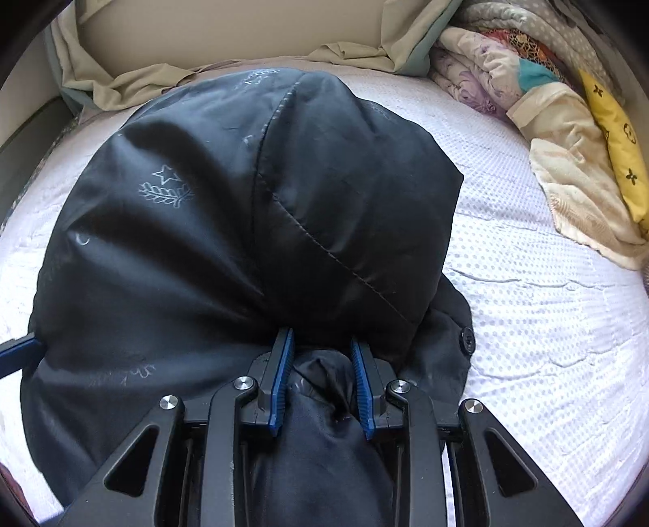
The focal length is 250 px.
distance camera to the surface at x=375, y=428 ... 0.061 meters
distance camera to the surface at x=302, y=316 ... 0.105 meters
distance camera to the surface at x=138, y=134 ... 0.086 meters
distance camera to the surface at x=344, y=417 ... 0.086 meters
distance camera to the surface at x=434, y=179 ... 0.098 meters
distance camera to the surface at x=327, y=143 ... 0.088 meters
